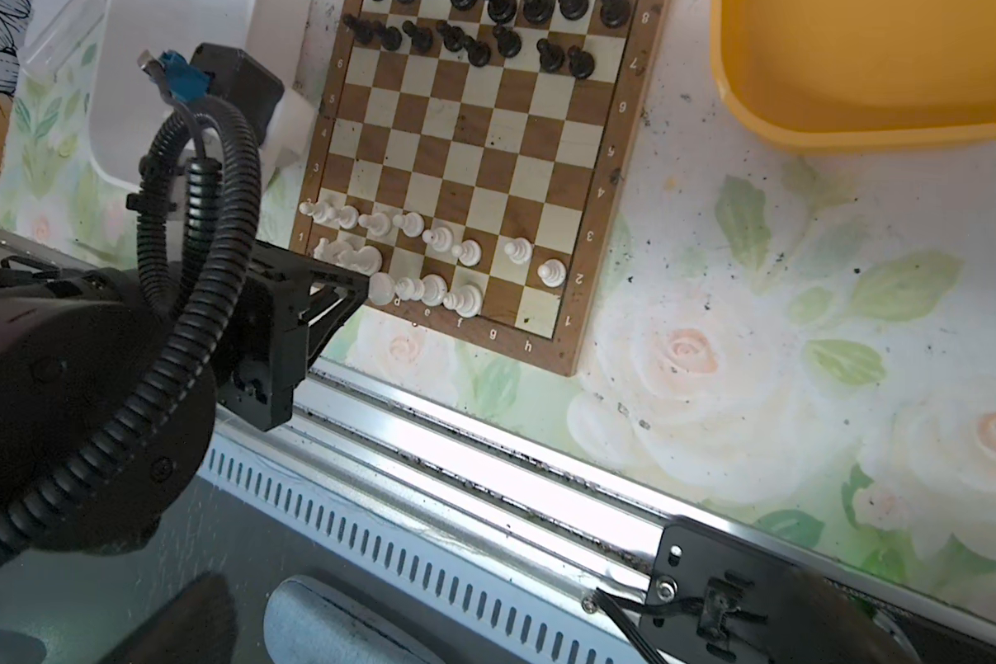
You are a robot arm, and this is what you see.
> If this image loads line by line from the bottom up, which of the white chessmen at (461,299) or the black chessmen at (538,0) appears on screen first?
The white chessmen.
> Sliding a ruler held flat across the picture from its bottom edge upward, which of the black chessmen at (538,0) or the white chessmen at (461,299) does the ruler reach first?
The white chessmen.
